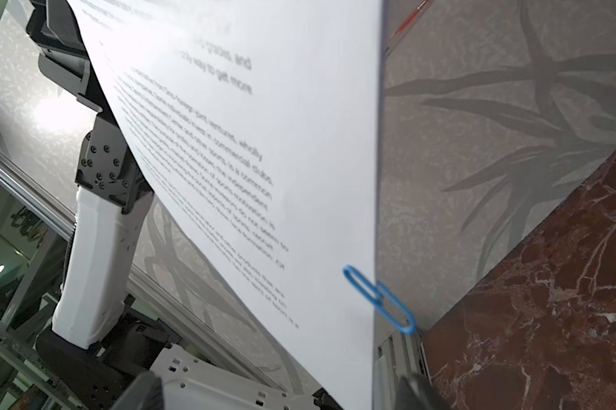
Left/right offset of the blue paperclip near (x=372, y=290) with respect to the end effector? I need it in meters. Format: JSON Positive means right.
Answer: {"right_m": 0.022}
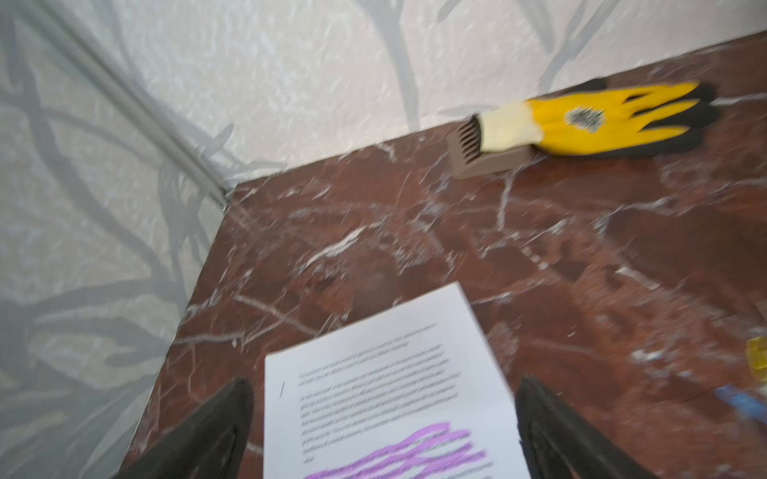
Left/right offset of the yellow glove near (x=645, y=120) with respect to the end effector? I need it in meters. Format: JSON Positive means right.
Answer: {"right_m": 0.286}
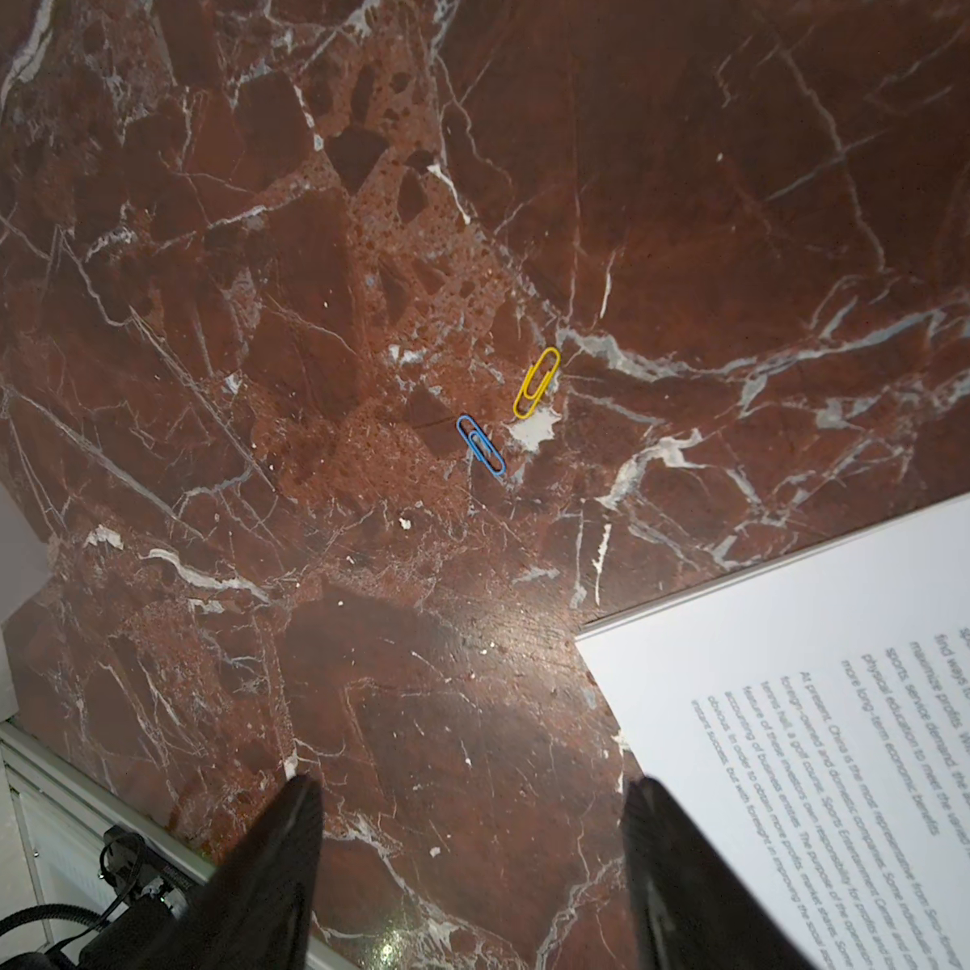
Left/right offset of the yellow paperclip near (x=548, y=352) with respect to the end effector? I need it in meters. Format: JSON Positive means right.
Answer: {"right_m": 0.028}
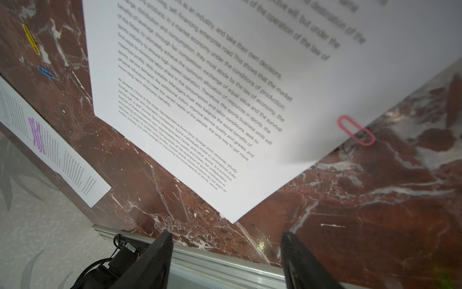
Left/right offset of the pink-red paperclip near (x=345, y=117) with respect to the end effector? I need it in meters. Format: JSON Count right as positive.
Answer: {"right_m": 0.069}
